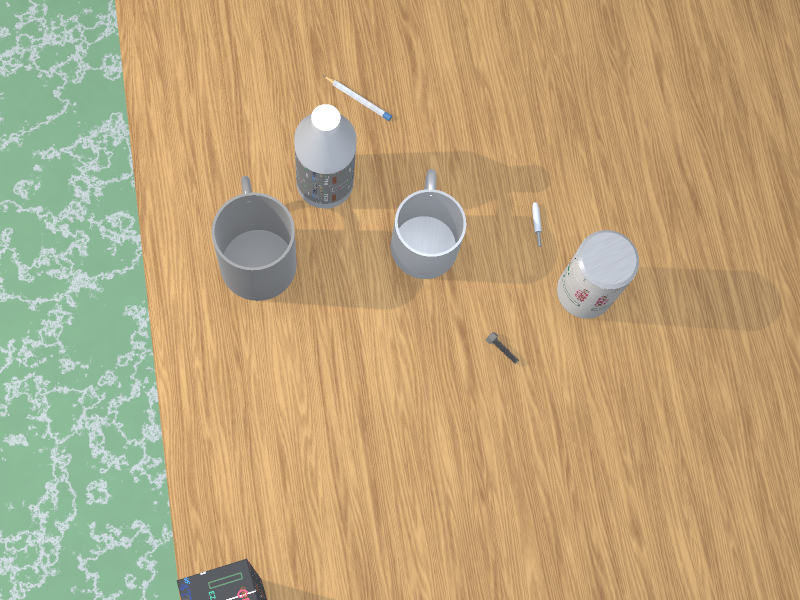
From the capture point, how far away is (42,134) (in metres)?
2.319

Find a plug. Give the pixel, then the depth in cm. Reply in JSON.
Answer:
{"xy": [537, 222], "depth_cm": 138.4}

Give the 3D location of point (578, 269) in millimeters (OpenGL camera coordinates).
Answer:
(189, 32, -1259)

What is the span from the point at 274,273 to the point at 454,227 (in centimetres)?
22.3

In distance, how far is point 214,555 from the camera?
1.260 metres

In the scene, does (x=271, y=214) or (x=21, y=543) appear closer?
(x=271, y=214)

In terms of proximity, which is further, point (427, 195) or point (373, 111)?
point (373, 111)

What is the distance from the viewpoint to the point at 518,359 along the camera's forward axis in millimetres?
1335

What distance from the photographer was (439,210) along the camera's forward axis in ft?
4.446

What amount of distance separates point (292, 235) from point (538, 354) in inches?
12.37

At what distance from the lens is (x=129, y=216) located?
2282mm

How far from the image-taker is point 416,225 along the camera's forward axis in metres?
1.378

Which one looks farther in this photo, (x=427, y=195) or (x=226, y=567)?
(x=427, y=195)

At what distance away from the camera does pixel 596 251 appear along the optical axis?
125.7 centimetres

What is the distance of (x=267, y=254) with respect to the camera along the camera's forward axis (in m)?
1.356

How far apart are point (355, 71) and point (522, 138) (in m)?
0.217

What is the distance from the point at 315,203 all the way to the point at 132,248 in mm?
985

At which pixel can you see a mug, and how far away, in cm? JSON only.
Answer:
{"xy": [427, 231], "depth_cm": 137.6}

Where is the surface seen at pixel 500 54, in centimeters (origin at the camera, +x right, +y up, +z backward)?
(12.3, 30.0, -145.3)
